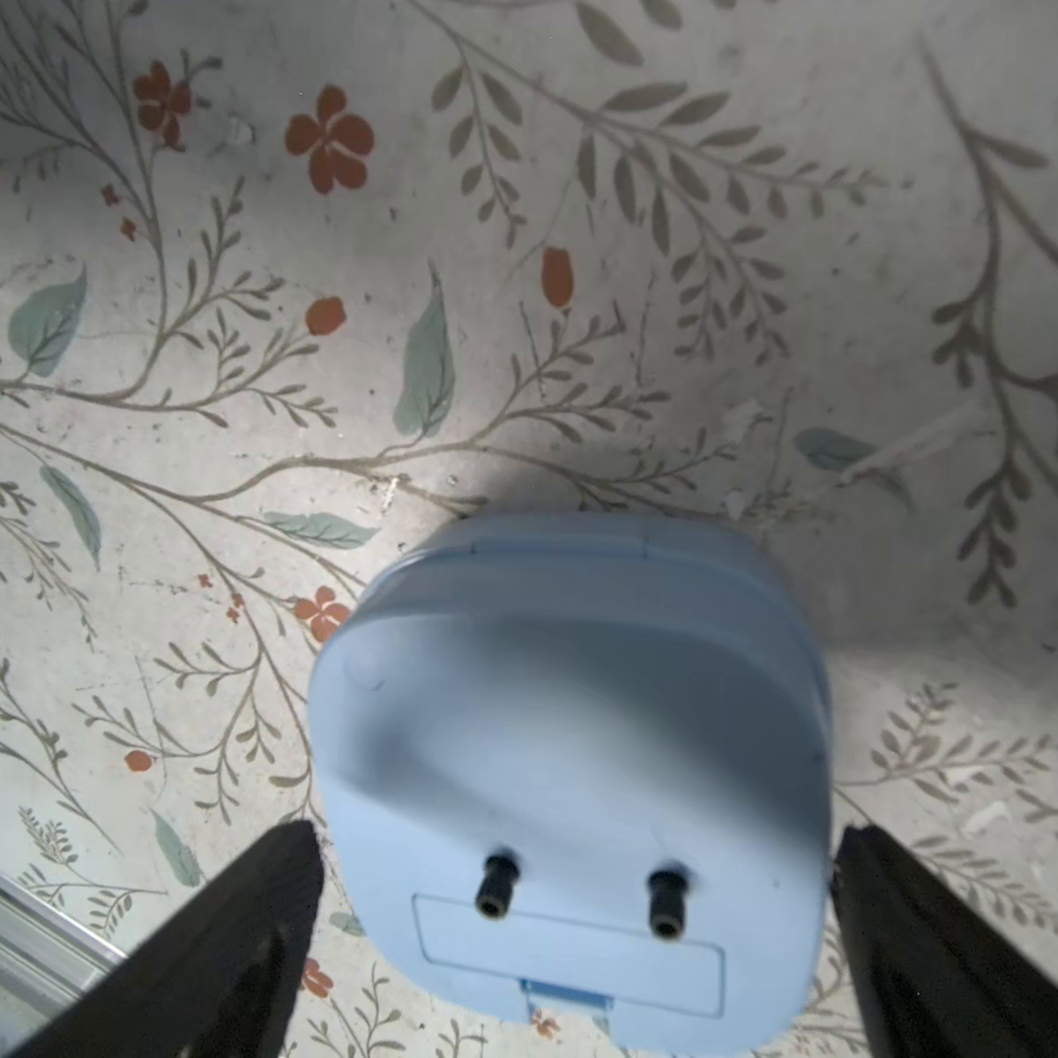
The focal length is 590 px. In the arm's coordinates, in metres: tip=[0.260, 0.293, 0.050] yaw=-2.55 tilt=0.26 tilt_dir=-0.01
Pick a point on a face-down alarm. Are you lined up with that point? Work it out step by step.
Face-down alarm: pixel (577, 715)
Spot straight below the gripper: (590, 836)
Error right in the picture ≈ -0.003 m
Error up in the picture ≈ 0.021 m
Picture right, in the arm's axes = (cos(yaw), sin(yaw)) = (cos(-2.55), sin(-2.55)) = (-0.830, -0.558)
Picture up, in the arm's axes = (-sin(yaw), cos(yaw)) = (0.558, -0.830)
Move = error right * picture right + error up * picture up = -0.003 * (-0.830, -0.558) + 0.021 * (0.558, -0.830) = (0.014, -0.016) m
New position = tip + move = (0.260, 0.293) + (0.014, -0.016) = (0.274, 0.277) m
Length of the move = sqrt(0.014^2 + (-0.016)^2) = 0.021 m
Lined up (within 0.02 m)? 0.021 >= 0.02, so no
